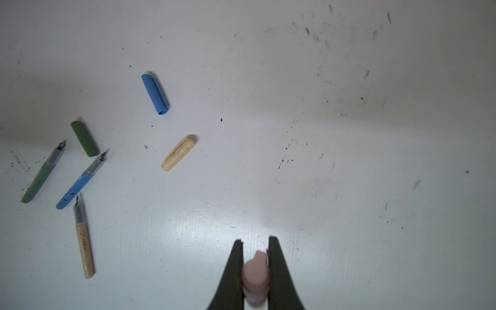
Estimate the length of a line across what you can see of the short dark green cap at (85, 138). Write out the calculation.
Physical size ≈ 5.8 cm
Edge pixels: (75, 120), (95, 155)
Size in the image = sqrt((95 - 75)^2 + (155 - 120)^2) = 40 px
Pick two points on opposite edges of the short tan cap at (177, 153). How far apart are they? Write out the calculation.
Physical size ≈ 5.8 cm
Edge pixels: (163, 169), (191, 139)
Size in the image = sqrt((191 - 163)^2 + (169 - 139)^2) = 41 px
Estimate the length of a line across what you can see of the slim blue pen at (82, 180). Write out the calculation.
Physical size ≈ 11.6 cm
Edge pixels: (58, 209), (106, 153)
Size in the image = sqrt((106 - 58)^2 + (209 - 153)^2) = 74 px
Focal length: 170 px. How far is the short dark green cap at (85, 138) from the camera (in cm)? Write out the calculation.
Distance = focal length * physical size / size in the image = 170 * 5.8 / 40 = 24.6 cm
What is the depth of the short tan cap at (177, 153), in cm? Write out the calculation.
Distance = focal length * physical size / size in the image = 170 * 5.8 / 41 = 24.0 cm
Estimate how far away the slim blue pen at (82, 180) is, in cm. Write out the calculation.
Distance = focal length * physical size / size in the image = 170 * 11.6 / 74 = 26.6 cm
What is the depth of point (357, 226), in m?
0.225
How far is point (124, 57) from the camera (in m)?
0.262
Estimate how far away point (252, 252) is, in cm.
24.4
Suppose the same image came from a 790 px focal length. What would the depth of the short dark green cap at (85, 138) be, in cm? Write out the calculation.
Distance = focal length * physical size / size in the image = 790 * 5.8 / 40 = 114.5 cm
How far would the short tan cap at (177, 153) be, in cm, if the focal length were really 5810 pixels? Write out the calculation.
Distance = focal length * physical size / size in the image = 5810 * 5.8 / 41 = 821.9 cm
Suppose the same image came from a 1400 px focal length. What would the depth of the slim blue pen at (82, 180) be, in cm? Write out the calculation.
Distance = focal length * physical size / size in the image = 1400 * 11.6 / 74 = 219.5 cm
